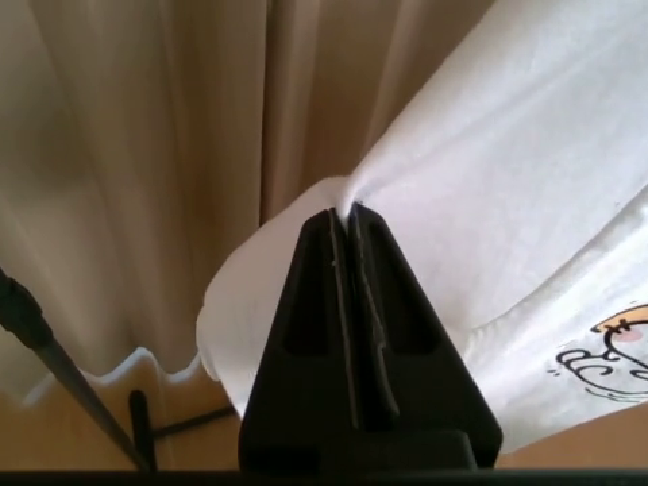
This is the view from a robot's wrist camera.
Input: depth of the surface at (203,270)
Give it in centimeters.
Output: 96.9 cm
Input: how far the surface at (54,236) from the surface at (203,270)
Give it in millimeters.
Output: 313 mm
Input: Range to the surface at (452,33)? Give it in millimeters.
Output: 707 mm
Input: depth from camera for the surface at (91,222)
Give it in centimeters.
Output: 74.9 cm
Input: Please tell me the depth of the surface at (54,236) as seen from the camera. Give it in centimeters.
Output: 73.4 cm
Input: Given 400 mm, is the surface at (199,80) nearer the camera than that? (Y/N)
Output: N
